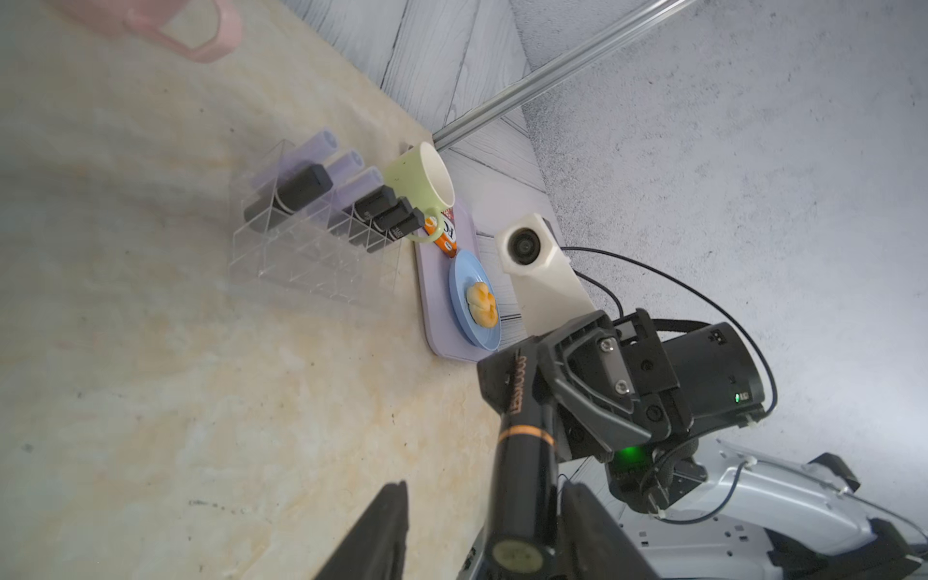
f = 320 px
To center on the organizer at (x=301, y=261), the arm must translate left.
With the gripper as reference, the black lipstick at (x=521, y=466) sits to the right.
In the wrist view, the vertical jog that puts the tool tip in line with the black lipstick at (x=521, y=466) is 0.7 cm up.
